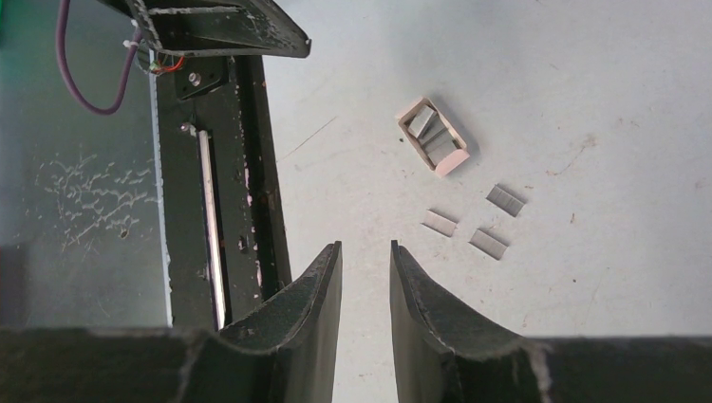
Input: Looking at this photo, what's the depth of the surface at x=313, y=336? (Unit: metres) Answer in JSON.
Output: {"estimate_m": 0.075}
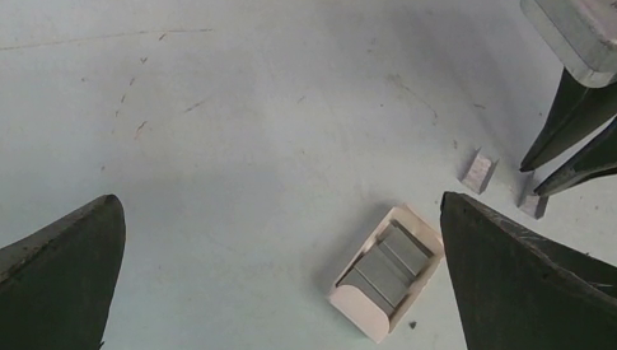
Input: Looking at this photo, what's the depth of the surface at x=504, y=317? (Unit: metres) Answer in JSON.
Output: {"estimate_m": 0.111}
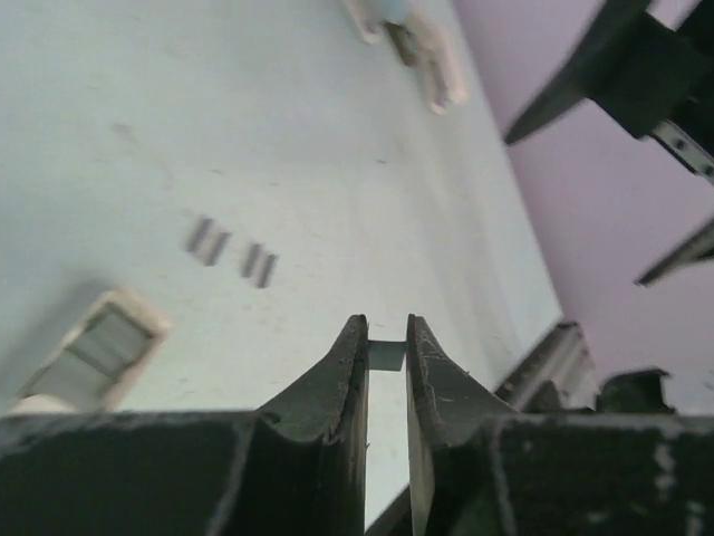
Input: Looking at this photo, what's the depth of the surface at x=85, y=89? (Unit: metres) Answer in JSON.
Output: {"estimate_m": 0.249}
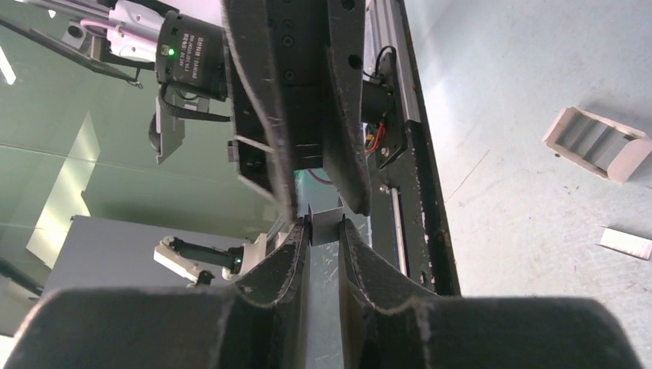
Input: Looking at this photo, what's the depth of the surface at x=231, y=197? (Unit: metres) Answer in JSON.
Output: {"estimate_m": 1.919}
